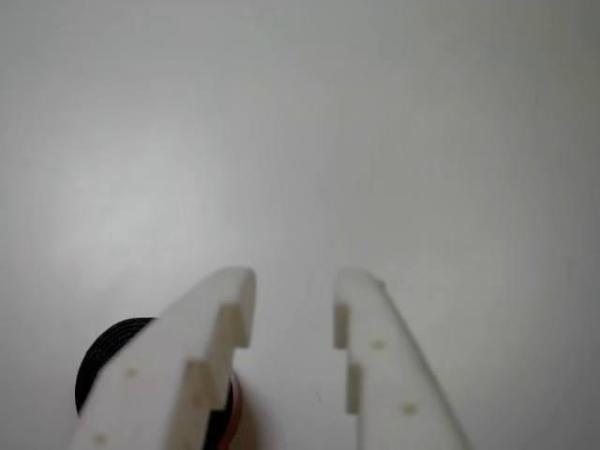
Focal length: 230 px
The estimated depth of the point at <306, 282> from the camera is 23.7 centimeters.
